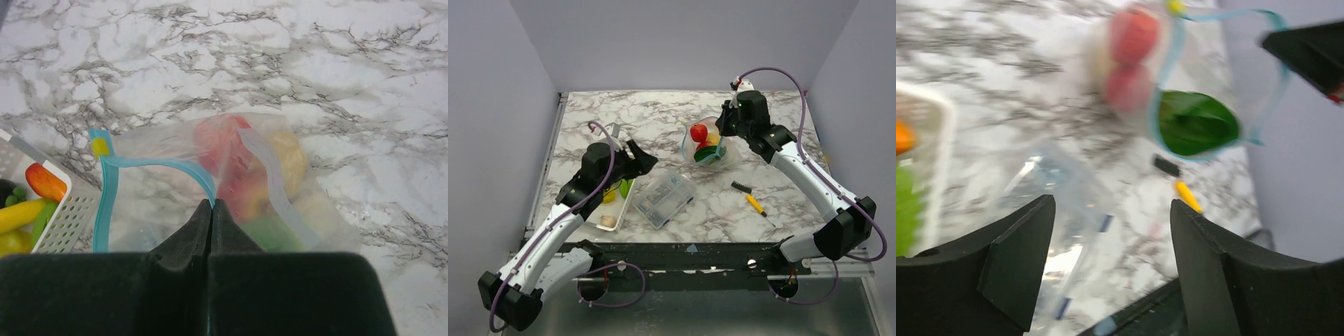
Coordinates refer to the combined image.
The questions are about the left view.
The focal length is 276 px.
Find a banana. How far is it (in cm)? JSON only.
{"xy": [17, 214], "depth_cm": 41.5}
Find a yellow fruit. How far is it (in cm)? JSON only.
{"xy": [288, 157], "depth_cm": 39.7}
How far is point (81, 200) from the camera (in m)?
0.405
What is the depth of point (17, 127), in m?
0.521
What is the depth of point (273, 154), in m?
0.405
